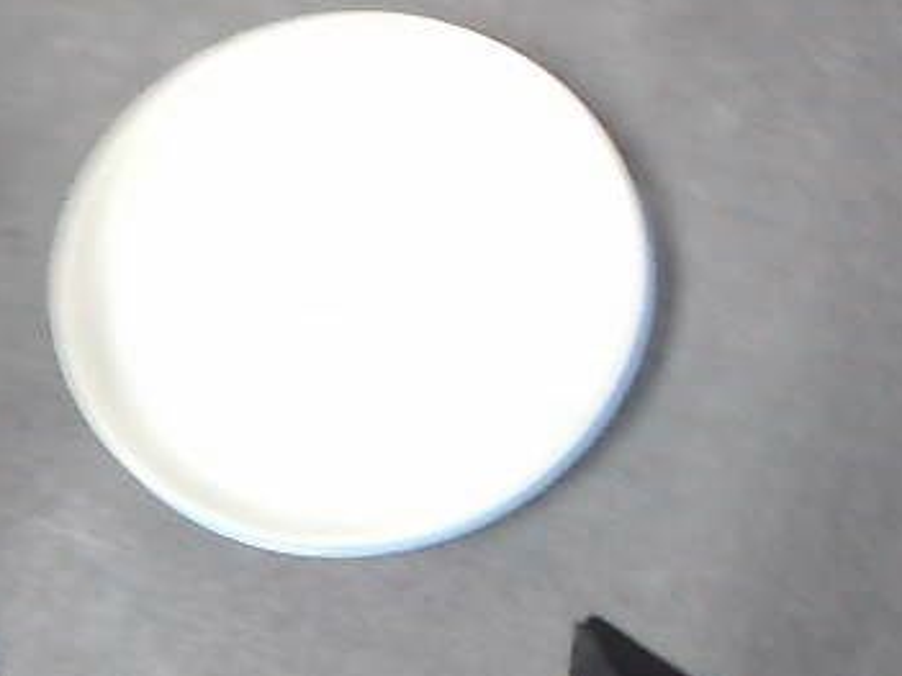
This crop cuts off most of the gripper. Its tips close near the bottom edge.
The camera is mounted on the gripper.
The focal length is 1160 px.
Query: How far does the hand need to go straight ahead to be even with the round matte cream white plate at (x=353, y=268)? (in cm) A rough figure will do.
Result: 31 centimetres ahead.
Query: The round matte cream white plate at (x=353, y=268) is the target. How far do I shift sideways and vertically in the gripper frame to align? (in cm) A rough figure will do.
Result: Move 3 centimetres right and 4 centimetres down.
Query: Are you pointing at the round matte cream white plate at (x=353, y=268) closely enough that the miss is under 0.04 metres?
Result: No.
